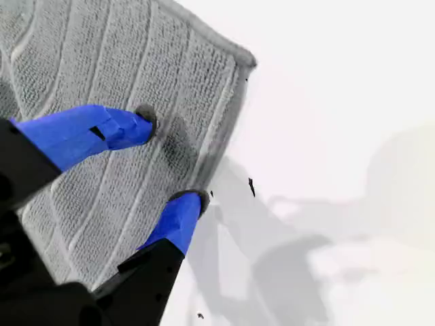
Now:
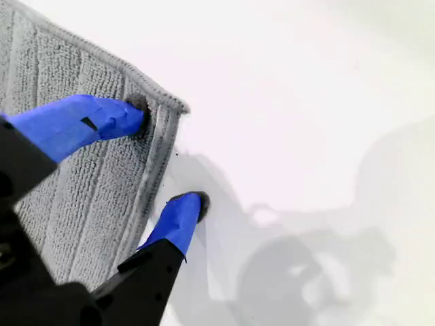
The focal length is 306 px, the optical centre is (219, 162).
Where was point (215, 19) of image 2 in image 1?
out of view
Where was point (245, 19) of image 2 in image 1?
out of view
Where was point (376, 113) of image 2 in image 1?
out of view
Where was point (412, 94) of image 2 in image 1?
out of view
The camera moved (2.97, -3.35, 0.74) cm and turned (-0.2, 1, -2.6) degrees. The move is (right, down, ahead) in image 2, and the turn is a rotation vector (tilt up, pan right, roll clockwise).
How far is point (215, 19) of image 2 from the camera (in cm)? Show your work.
Match in image 1: out of view, so can't triangulate
Depth by eye ≈ 12.9 cm
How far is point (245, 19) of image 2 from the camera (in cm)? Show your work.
Match in image 1: out of view, so can't triangulate
Depth by eye ≈ 12.6 cm
